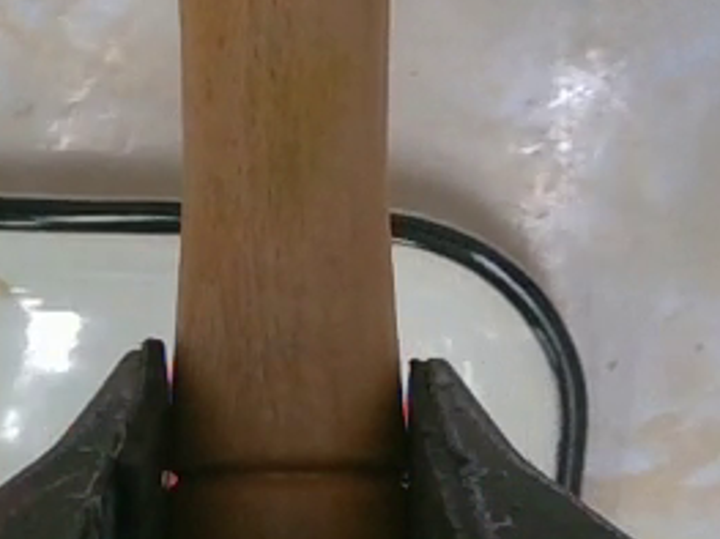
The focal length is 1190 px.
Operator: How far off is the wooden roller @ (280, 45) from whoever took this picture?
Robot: 12.6 cm.
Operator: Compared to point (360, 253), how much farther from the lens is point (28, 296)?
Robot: 10.6 cm.
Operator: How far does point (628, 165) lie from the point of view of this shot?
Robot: 23.5 cm.
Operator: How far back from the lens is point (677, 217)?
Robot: 23.9 cm.
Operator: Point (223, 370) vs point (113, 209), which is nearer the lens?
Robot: Point (223, 370).
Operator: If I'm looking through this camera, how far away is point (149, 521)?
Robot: 9.3 cm.
